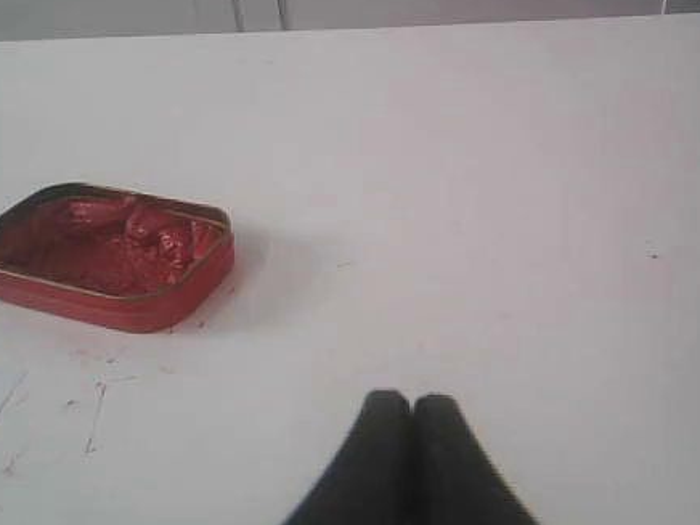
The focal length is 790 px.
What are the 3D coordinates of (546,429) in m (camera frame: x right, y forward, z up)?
(0.061, 0.243, -0.052)

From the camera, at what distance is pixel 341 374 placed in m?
0.273

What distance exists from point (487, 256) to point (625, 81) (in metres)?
0.187

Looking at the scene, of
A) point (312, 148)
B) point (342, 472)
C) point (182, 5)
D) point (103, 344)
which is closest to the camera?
point (342, 472)

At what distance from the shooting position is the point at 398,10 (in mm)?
645

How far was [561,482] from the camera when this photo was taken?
22.7cm

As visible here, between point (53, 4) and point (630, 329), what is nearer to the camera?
point (630, 329)

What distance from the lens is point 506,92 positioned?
1.455 ft

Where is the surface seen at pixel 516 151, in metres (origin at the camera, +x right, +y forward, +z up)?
(0.083, 0.387, 0.055)

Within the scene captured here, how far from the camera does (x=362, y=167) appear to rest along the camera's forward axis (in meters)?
0.390

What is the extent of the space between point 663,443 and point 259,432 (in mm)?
125

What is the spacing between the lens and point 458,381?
26.4cm

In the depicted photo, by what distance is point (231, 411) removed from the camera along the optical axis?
10.48 inches

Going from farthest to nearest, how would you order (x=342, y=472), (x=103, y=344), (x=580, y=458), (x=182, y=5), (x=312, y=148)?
(x=182, y=5), (x=312, y=148), (x=103, y=344), (x=580, y=458), (x=342, y=472)

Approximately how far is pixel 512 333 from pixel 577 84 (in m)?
0.218

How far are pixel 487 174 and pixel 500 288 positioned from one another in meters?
0.087

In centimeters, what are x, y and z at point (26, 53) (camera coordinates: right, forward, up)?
(-22.2, 56.6, 14.4)

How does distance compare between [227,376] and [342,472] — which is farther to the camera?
[227,376]

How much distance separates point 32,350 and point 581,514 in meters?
0.204

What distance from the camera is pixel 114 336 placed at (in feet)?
1.001

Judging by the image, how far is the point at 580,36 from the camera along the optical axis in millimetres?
503

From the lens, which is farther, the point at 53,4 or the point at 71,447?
the point at 53,4

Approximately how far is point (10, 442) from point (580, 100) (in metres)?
0.320
